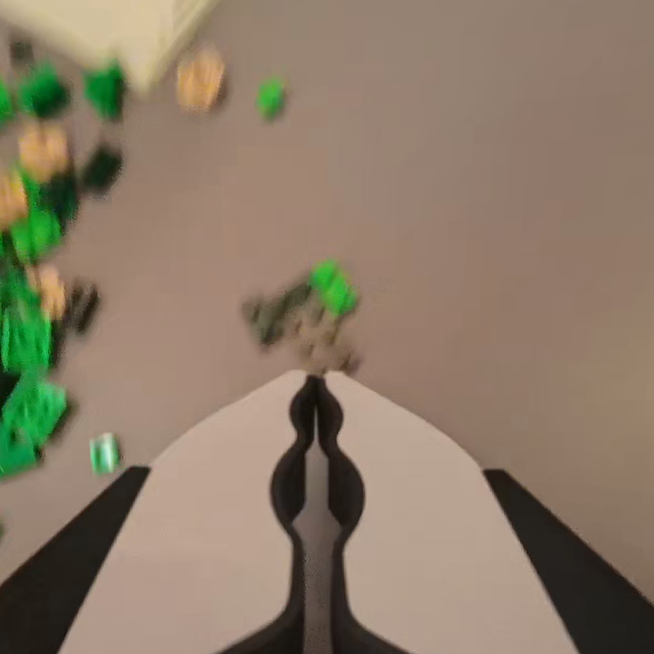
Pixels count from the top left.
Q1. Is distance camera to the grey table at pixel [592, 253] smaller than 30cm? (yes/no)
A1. Yes.

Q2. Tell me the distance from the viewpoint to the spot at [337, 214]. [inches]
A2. 7.4in.

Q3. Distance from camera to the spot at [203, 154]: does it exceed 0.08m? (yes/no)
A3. Yes.

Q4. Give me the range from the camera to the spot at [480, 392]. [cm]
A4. 16.1cm.

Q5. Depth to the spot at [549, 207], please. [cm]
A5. 17.8cm.

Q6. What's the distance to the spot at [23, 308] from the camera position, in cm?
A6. 18.5cm.

